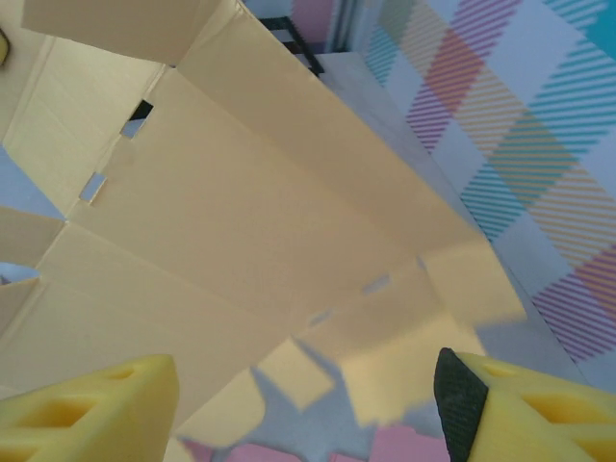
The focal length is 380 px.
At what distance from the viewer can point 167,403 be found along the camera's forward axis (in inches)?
3.46

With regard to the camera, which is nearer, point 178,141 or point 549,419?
point 549,419

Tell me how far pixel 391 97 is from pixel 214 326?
0.584 m

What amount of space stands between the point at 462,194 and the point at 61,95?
53.4 centimetres

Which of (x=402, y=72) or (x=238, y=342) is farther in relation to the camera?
(x=402, y=72)

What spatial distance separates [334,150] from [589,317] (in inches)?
17.16

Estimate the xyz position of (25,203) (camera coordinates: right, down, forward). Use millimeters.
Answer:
(-343, -36, 462)

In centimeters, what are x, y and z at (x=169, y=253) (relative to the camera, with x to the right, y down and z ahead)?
(-6.8, 1.1, 19.2)

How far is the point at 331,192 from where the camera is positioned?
0.545ft

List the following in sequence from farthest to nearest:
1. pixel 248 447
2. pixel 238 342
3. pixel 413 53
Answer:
1. pixel 413 53
2. pixel 248 447
3. pixel 238 342

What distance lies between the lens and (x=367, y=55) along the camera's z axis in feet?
2.399

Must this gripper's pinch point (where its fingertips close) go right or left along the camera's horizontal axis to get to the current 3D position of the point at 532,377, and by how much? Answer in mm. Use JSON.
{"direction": "right", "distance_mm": 44}

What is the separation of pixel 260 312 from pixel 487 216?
421mm

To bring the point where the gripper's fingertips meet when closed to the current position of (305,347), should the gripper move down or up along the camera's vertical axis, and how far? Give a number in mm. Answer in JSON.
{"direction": "down", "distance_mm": 41}

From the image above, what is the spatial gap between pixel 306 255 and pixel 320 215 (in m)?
0.029

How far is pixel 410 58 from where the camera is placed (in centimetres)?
61.4

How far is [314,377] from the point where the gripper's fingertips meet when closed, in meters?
0.177

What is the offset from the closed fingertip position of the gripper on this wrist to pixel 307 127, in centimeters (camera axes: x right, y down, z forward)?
(0.0, -7.2, 4.1)

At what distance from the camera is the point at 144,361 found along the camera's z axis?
85mm

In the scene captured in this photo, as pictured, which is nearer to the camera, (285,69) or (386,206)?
(285,69)

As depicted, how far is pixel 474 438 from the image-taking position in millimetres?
75

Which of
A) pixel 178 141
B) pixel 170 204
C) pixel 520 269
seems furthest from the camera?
pixel 520 269

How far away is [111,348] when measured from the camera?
0.768 feet

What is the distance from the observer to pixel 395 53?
64.9 cm

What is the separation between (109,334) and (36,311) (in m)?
0.041

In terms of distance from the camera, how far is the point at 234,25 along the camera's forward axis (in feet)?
0.357

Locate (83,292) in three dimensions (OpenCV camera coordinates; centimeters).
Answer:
(-12.0, 3.3, 20.5)
